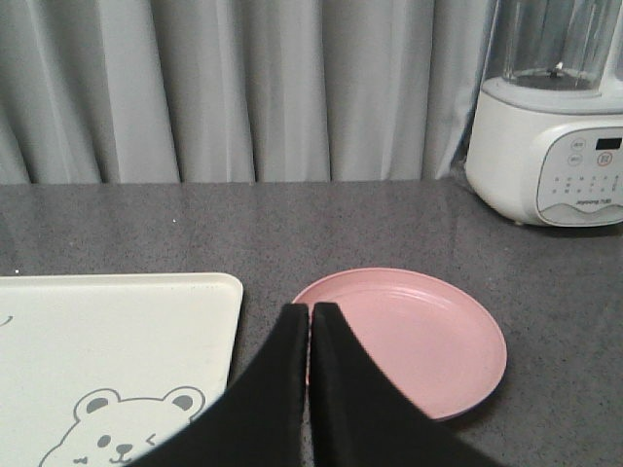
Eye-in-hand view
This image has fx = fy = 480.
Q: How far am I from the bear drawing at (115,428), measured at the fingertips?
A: 32.4 cm.
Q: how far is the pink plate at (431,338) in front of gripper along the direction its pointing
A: 28.3 cm.
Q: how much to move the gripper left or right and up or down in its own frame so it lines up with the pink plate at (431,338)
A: Right: 11.8 cm and down: 19.9 cm.
